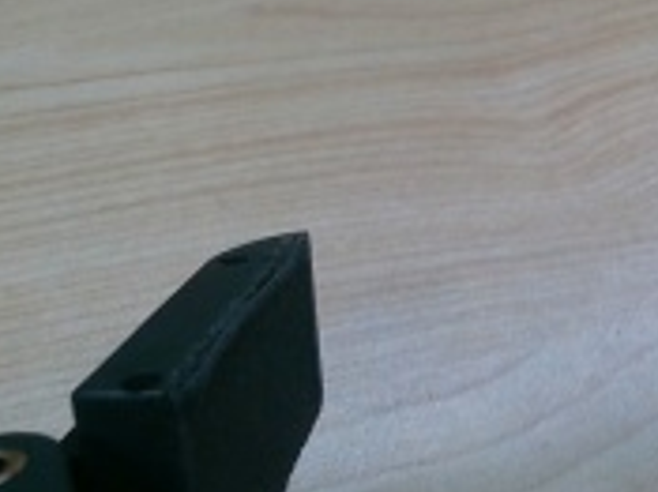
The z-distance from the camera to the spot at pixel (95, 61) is 18.3 cm.
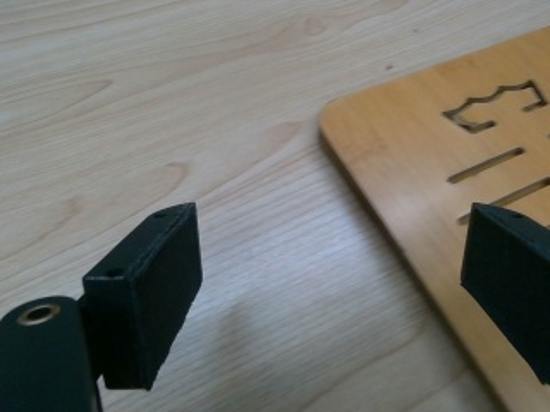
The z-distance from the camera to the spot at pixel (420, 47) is 18.2 cm.
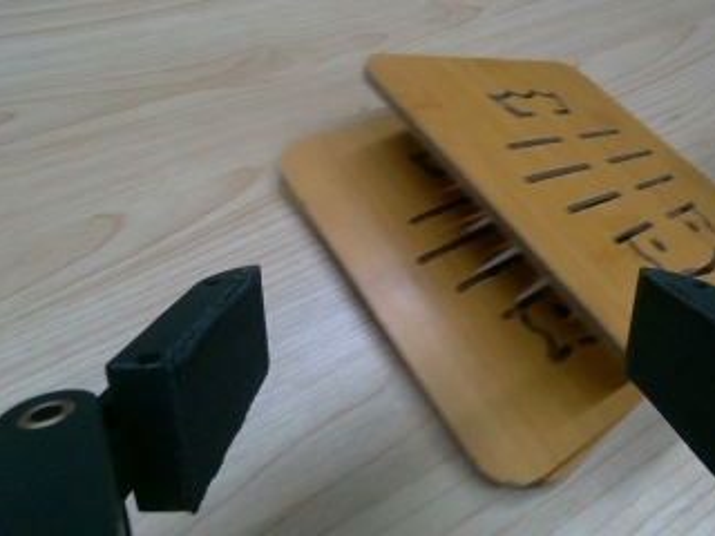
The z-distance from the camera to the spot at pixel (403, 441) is 13.7 cm.
